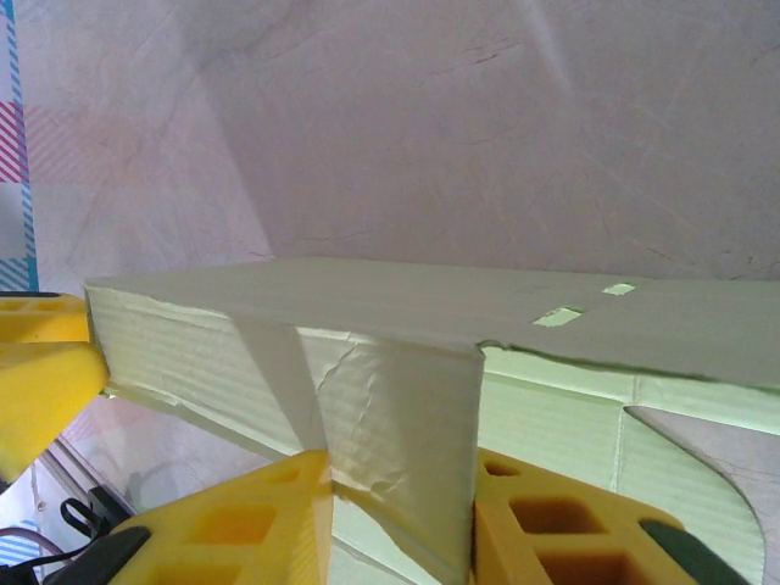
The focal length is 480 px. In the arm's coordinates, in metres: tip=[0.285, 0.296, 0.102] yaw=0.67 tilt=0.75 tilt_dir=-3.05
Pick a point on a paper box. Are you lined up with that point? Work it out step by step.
Paper box: at (356, 358)
Going straight down, the gripper lands at: (392, 474)
Offset right in the picture: about 0.001 m
Offset up in the picture: about 0.026 m
Picture right, in the arm's axes = (cos(yaw), sin(yaw)) = (cos(0.67), sin(0.67)) = (0.784, 0.621)
Picture up, in the arm's axes = (-sin(yaw), cos(yaw)) = (-0.621, 0.784)
Move = offset right * picture right + offset up * picture up = 0.001 * (0.784, 0.621) + 0.026 * (-0.621, 0.784) = (-0.015, 0.021) m
Target = tip + move = (0.285, 0.296) + (-0.015, 0.021) = (0.270, 0.317) m
Length of the move = sqrt((-0.015)^2 + 0.021^2) = 0.026 m
Lined up (within 0.02 m)? 0.026 >= 0.02, so no
